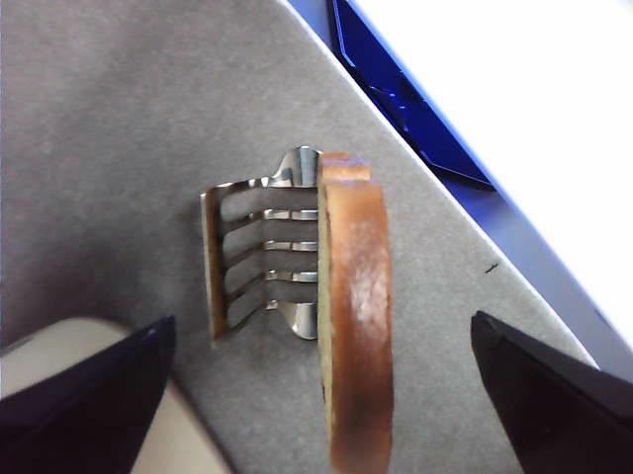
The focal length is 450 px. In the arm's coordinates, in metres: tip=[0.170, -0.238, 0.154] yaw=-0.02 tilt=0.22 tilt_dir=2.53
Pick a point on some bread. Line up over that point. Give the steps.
Bread: at (357, 296)
Going straight down, the gripper lands at: (327, 345)
Error right in the picture ≈ 0.008 m
Error up in the picture ≈ 0.015 m
Picture right, in the arm's axes = (cos(yaw), sin(yaw)) = (cos(-0.02), sin(-0.02)) = (1.000, -0.020)
Picture up, in the arm's axes = (-sin(yaw), cos(yaw)) = (0.020, 1.000)
Move = error right × picture right + error up × picture up = 0.008 × (1.000, -0.020) + 0.015 × (0.020, 1.000) = (0.008, 0.015) m
New position = tip + move = (0.170, -0.238) + (0.008, 0.015) = (0.178, -0.223) m
Length of the move = √(0.008² + 0.015²) = 0.017 m
Lined up before moving (within 0.02 m)? 0.017 < 0.02, so yes
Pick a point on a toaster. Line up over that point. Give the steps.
Toaster: at (59, 346)
Going straight down, the gripper lands at: (327, 345)
Error right in the picture ≈ -0.159 m
Error up in the picture ≈ -0.054 m
Picture right, in the arm's axes = (cos(yaw), sin(yaw)) = (cos(-0.02), sin(-0.02)) = (1.000, -0.020)
Picture up, in the arm's axes = (-sin(yaw), cos(yaw)) = (0.020, 1.000)
Move = error right × picture right + error up × picture up = -0.159 × (1.000, -0.020) + (-0.054) × (0.020, 1.000) = (-0.160, -0.051) m
New position = tip + move = (0.170, -0.238) + (-0.160, -0.051) = (0.010, -0.289) m
Length of the move = √((-0.160)² + (-0.051)²) = 0.168 m
Lined up before moving (within 0.02 m)? 0.168 ≥ 0.02, so no
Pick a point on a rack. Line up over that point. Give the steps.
Rack: at (252, 247)
Going straight down, the gripper lands at: (327, 345)
Error right in the picture ≈ -0.071 m
Error up in the picture ≈ -0.011 m (as if seen from straight overhead; perspective puts the point's pixel above the landing spot)
Picture right, in the arm's axes = (cos(yaw), sin(yaw)) = (cos(-0.02), sin(-0.02)) = (1.000, -0.020)
Picture up, in the arm's axes = (-sin(yaw), cos(yaw)) = (0.020, 1.000)
Move = error right × picture right + error up × picture up = -0.071 × (1.000, -0.020) + (-0.011) × (0.020, 1.000) = (-0.071, -0.010) m
New position = tip + move = (0.170, -0.238) + (-0.071, -0.010) = (0.099, -0.248) m
Length of the move = √((-0.071)² + (-0.010)²) = 0.072 m
Lined up before moving (within 0.02 m)? 0.072 ≥ 0.02, so no
